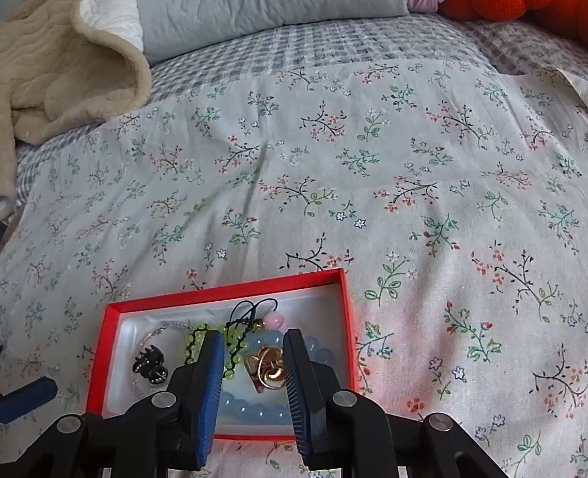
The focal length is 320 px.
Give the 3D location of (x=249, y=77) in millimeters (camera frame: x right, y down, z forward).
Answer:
(-57, -230, 408)

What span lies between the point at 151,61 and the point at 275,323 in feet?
2.383

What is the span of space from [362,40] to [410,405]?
1.632 ft

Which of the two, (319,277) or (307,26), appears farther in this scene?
(307,26)

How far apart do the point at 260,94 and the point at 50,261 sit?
365mm

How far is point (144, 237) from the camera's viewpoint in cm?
32.3

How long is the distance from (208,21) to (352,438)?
71.4 centimetres

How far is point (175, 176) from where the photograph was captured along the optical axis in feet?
1.304

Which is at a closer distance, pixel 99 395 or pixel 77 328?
pixel 99 395

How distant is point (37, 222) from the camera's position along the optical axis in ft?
1.452

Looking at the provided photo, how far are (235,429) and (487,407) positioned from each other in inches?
6.25

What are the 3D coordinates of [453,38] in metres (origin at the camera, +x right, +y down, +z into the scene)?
(0.286, -0.346, 0.422)

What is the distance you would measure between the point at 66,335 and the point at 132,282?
103 millimetres

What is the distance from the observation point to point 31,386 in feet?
0.484

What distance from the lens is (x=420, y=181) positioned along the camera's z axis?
274 millimetres

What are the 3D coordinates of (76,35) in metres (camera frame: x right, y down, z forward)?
(-0.584, -0.598, 0.607)

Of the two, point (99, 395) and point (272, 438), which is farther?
point (99, 395)

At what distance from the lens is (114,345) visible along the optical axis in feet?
0.666

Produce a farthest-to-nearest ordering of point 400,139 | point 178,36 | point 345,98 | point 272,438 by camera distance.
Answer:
point 178,36
point 345,98
point 400,139
point 272,438

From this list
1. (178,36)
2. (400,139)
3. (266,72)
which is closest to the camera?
(400,139)

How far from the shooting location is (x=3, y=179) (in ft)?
1.843

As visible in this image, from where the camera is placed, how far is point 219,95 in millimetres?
403

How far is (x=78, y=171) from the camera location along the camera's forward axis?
47.6 cm
